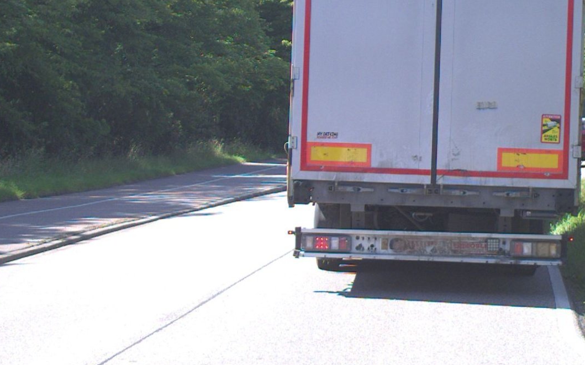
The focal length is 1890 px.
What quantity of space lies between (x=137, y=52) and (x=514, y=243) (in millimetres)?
47671

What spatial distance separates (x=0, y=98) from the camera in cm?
5067

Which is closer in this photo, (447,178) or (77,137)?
(447,178)

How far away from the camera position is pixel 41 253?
78.0 feet

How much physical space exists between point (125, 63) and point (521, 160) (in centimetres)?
4211

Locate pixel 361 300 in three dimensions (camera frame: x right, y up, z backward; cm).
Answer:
(59, -101, -1626)

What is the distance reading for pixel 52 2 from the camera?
51.4m

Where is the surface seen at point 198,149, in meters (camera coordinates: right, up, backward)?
(-3.55, 1.25, -71.00)

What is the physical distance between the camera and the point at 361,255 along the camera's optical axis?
1635 centimetres

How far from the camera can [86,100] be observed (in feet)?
171

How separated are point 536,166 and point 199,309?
309cm

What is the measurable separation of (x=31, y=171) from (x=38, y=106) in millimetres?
9463

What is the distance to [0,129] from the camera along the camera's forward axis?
51.0 metres

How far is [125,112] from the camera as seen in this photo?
66.4m

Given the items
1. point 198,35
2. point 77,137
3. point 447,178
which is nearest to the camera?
point 447,178

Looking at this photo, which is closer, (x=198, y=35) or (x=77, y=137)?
(x=77, y=137)

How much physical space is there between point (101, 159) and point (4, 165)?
29.6ft

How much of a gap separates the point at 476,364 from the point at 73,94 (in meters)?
40.6

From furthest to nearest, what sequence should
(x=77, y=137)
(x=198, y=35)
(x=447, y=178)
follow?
1. (x=198, y=35)
2. (x=77, y=137)
3. (x=447, y=178)

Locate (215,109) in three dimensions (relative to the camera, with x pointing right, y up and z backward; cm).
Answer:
(-321, 298, -7850)

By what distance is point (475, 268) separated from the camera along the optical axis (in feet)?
53.3

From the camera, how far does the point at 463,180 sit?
15946mm
